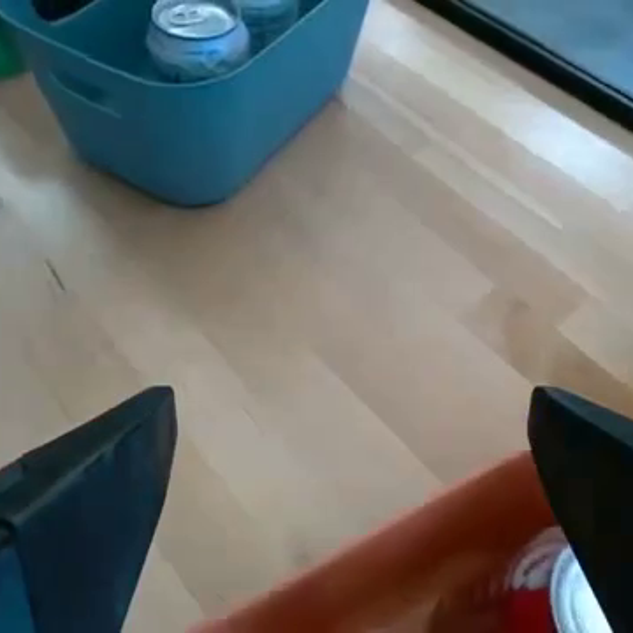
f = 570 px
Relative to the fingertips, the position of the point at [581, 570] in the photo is lower.
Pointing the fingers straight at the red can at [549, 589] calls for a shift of 7 cm right and 9 cm down.
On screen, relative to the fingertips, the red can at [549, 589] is lower.
